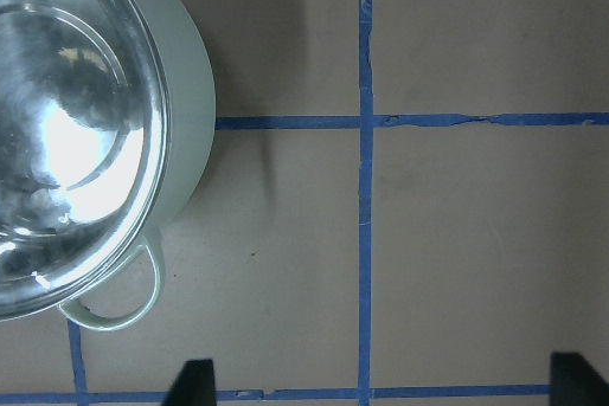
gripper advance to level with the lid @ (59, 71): 23 cm.
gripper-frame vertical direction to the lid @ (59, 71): Up.
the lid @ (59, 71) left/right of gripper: Left.
